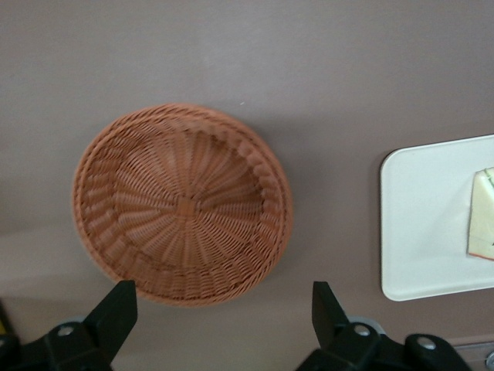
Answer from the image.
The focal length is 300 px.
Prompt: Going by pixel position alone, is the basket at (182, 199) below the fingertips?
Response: No.

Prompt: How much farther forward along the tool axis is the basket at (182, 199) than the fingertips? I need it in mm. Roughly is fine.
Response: Around 275 millimetres.

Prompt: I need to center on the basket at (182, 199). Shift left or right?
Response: Left.

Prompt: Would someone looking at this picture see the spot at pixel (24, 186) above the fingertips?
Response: Yes.

